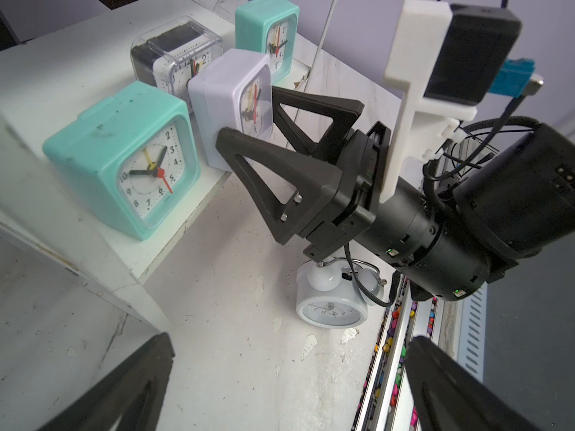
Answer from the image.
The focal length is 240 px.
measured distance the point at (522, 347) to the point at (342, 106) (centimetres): 46
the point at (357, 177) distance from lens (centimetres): 14
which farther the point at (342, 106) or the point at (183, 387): point at (183, 387)
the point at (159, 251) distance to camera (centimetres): 15
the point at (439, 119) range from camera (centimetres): 13
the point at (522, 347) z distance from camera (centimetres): 37
